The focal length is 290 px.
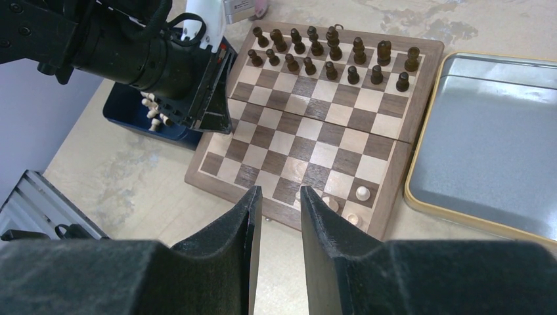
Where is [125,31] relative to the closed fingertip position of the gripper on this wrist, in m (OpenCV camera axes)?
(-0.129, -0.123, 0.083)

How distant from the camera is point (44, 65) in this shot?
21.2 centimetres

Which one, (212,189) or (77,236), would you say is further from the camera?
(77,236)

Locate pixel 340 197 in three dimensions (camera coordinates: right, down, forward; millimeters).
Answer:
(69, 43, 347)

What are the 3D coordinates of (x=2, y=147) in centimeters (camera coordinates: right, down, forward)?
(-52.5, -2.6, 52.6)

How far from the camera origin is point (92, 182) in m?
0.517

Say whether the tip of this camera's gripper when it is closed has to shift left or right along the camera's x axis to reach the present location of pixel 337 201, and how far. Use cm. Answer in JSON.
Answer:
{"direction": "right", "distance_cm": 6.7}

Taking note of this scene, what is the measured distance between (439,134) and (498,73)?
0.309 feet

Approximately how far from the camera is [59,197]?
1.737 feet

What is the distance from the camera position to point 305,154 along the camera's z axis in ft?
1.233

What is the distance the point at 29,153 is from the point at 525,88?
2.730 ft

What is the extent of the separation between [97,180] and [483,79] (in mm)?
624

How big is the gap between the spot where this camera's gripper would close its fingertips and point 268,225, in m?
0.254

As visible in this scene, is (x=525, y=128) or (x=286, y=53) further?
(x=286, y=53)

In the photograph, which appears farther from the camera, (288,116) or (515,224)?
(288,116)

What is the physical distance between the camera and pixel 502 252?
33 millimetres

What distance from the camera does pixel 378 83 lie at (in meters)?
0.368

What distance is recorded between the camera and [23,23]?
0.185 meters

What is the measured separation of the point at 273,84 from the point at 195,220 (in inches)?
9.24

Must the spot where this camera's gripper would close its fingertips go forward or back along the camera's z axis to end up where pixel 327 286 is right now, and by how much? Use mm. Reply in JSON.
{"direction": "back", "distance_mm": 87}

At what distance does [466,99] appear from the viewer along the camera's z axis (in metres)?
0.353

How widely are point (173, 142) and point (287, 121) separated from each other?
184 mm

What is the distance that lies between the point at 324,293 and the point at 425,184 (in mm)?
318

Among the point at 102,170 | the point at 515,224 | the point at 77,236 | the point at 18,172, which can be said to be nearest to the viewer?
the point at 515,224

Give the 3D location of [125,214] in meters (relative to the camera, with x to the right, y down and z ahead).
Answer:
(-0.265, 0.089, 0.475)

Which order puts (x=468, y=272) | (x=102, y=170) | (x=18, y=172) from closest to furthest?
1. (x=468, y=272)
2. (x=102, y=170)
3. (x=18, y=172)

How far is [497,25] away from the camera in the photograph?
368 millimetres
